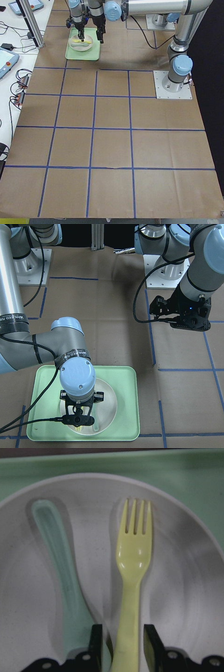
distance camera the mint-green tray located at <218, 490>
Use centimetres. 16.1
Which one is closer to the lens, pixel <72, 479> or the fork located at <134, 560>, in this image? pixel <72, 479>
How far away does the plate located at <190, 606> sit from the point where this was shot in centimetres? 17.1
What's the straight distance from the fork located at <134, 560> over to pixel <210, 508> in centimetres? 7.0
